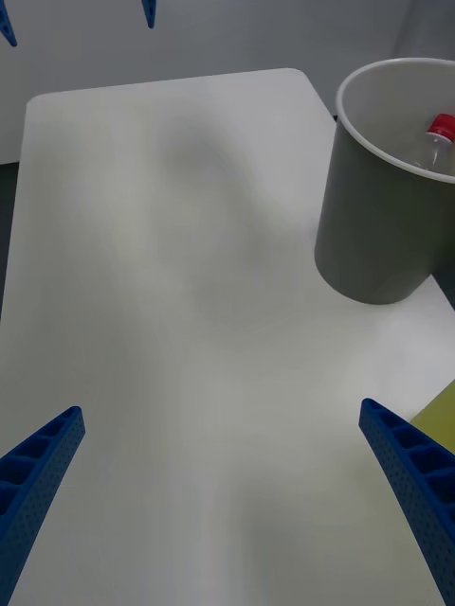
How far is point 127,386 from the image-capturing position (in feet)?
1.452

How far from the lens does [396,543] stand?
36.1 centimetres

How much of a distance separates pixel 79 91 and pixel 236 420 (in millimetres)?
772

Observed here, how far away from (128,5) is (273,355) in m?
1.557

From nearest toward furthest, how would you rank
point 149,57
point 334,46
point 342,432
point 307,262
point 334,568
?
point 334,568, point 342,432, point 307,262, point 149,57, point 334,46

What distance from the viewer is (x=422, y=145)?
474 mm

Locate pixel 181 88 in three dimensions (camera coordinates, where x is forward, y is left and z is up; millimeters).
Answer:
(805, 92, 475)

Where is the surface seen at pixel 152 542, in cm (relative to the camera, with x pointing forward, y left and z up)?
(35.8, 7.0, -22.9)

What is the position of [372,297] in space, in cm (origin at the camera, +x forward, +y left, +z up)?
(49.7, -19.8, 1.1)

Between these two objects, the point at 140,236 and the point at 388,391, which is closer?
the point at 388,391

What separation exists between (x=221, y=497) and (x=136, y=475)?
92 millimetres

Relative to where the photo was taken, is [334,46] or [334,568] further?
[334,46]

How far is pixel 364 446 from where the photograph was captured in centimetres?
41.1

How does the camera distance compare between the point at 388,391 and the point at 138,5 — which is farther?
the point at 138,5

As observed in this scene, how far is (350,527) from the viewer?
1.210 ft

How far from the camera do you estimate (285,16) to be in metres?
1.559

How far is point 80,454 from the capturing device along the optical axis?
0.398 metres

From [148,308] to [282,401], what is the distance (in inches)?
8.36

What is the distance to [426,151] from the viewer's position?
1.525 feet

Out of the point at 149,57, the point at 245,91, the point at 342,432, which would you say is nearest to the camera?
the point at 342,432

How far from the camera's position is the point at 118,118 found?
0.740 metres

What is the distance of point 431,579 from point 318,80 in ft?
6.821

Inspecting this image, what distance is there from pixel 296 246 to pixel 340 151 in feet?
0.664
